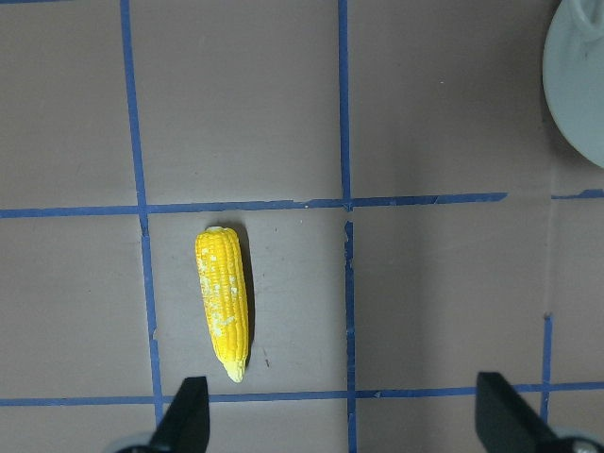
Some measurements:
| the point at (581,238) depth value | 20.3 inches. |
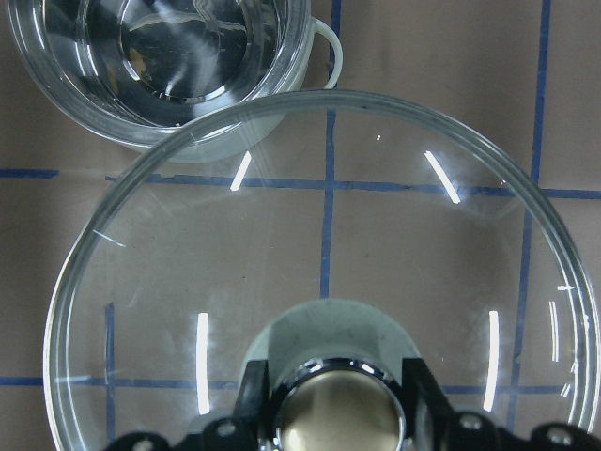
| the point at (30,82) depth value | 18.7 inches. |
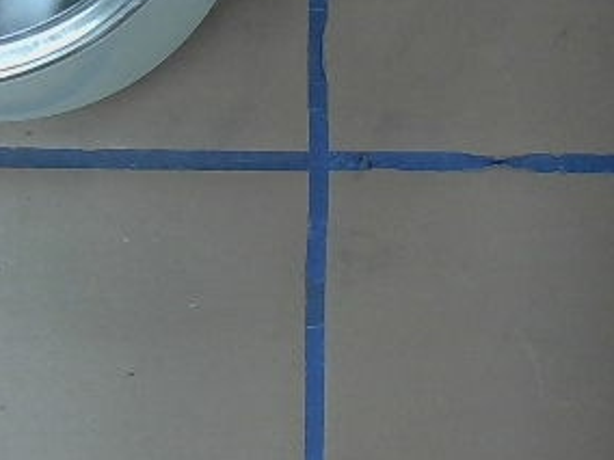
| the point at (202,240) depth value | 20.0 inches. |
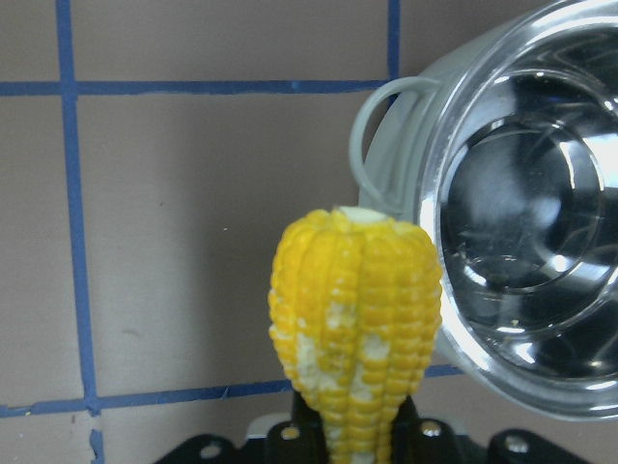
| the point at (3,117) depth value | 12.8 inches. |
